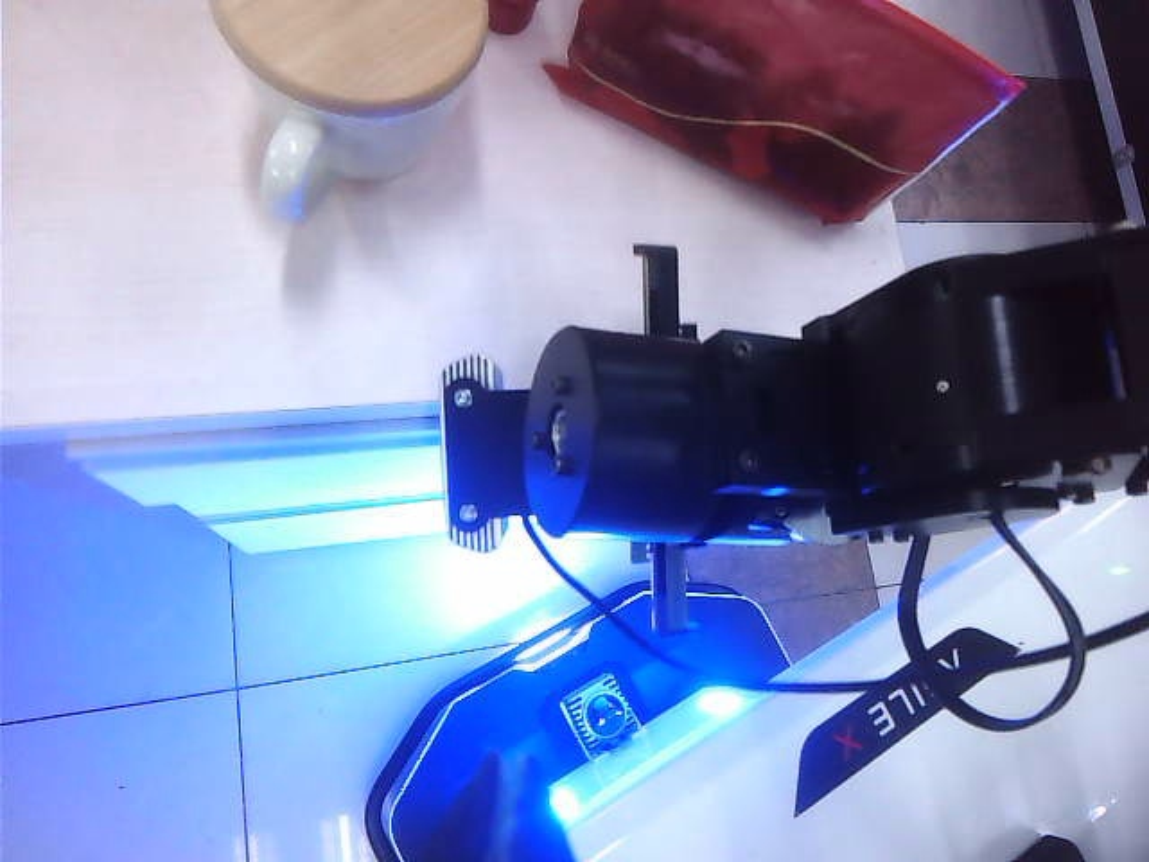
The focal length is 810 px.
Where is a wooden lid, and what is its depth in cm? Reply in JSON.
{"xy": [342, 54], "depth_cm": 30.6}
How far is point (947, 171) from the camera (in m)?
1.495
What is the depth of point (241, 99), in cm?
37.5
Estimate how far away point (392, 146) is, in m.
0.343
